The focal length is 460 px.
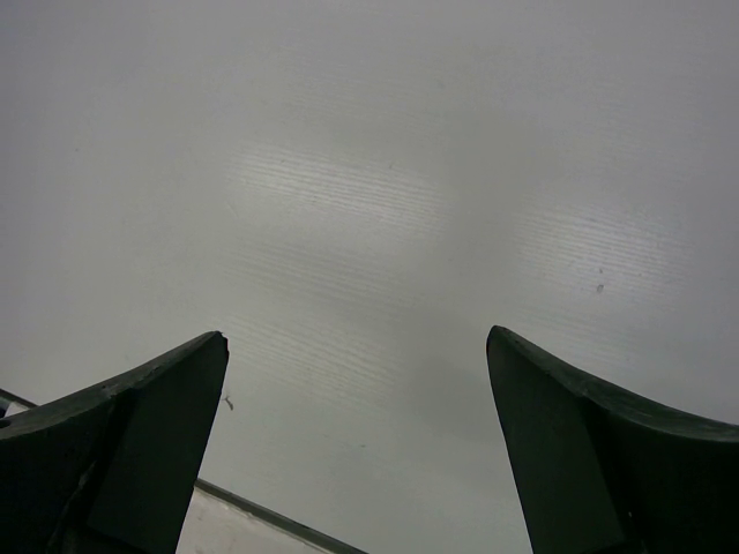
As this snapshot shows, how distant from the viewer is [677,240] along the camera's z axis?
0.940 ft

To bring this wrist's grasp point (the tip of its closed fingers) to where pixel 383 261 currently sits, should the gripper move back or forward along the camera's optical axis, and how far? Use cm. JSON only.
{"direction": "forward", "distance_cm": 18.5}

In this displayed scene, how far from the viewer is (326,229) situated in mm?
345

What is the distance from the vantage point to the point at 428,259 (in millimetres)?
326

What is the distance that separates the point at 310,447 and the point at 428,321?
135mm

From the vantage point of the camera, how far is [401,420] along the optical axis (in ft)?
1.092

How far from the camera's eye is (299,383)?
353 mm

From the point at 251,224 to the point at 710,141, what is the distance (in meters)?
0.320

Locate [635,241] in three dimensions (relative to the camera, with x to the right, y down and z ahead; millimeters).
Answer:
(170, -25, 293)

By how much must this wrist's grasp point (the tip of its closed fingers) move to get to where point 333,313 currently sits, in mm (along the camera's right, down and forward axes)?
(-24, 6, 196)

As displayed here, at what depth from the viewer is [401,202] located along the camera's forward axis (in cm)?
33.1

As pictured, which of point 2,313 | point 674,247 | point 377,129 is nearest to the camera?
point 674,247

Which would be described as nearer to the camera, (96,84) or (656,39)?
(656,39)

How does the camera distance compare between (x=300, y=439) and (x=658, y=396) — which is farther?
(x=300, y=439)

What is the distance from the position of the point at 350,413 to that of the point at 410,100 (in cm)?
23.4

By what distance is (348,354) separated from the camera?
342mm

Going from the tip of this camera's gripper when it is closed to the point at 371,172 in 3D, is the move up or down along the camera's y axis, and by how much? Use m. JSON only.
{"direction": "up", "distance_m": 0.098}

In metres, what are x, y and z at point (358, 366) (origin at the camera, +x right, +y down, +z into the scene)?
(-0.010, 0.064, 0.340)

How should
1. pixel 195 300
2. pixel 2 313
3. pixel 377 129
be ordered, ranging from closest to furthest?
1. pixel 377 129
2. pixel 195 300
3. pixel 2 313

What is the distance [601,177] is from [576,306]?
0.283ft

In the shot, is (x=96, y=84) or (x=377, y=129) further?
(x=96, y=84)

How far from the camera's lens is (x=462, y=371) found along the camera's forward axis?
0.322 m

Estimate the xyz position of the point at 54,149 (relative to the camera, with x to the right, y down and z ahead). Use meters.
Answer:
(-0.288, -0.119, 0.409)

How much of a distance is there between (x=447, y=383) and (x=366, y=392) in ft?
0.198

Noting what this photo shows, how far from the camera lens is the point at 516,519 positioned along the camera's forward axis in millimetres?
313

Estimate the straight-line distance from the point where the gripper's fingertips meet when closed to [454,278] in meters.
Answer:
0.185

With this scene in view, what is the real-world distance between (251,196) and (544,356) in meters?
0.293
